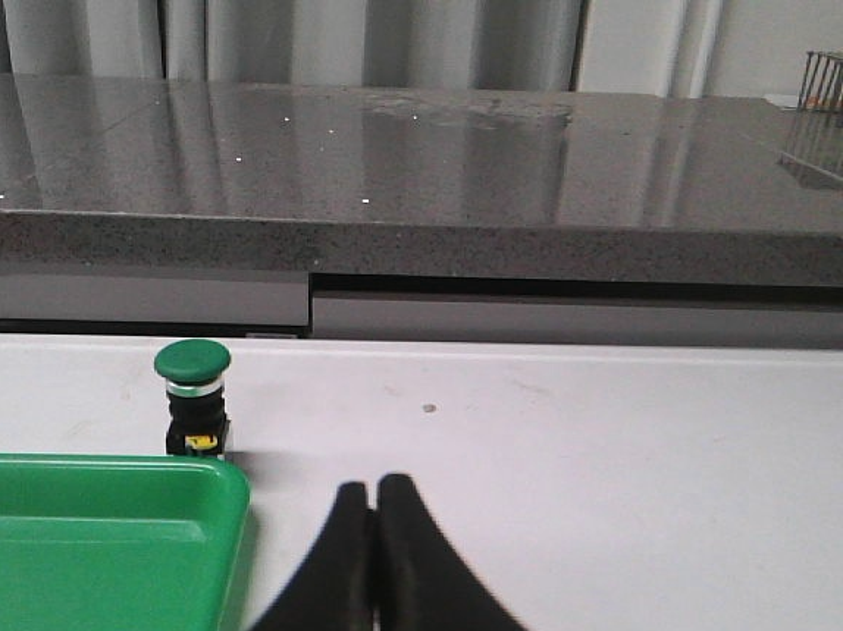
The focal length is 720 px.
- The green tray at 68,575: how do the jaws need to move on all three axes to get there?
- 0.145 m to the left; 0.154 m down; 0.181 m forward
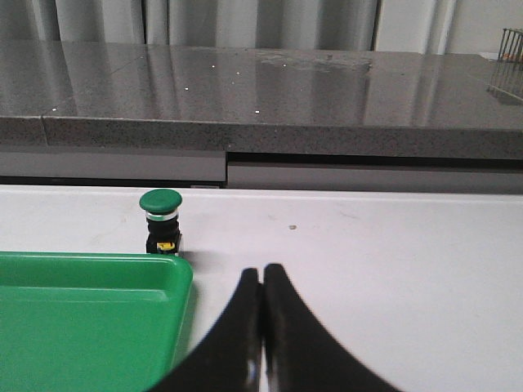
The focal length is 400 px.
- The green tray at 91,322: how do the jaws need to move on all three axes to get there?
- 0.144 m to the left; 0.154 m down; 0.179 m forward
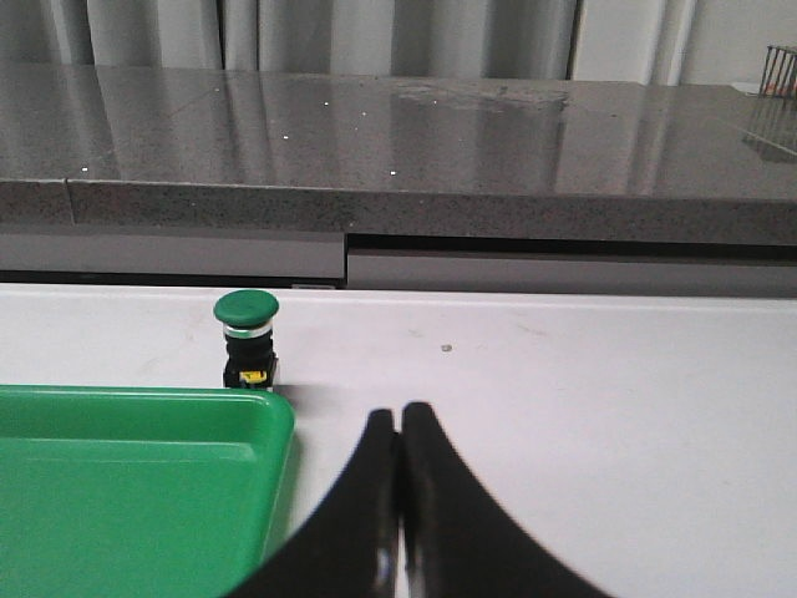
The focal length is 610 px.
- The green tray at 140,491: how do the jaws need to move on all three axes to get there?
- 0.144 m to the left; 0.155 m down; 0.180 m forward
